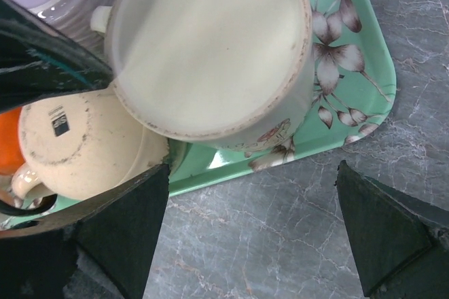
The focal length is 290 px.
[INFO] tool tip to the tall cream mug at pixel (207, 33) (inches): 2.7
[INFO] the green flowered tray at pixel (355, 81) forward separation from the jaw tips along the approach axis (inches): 3.7
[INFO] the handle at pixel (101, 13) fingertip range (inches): 5.3
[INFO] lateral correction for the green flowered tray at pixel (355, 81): right
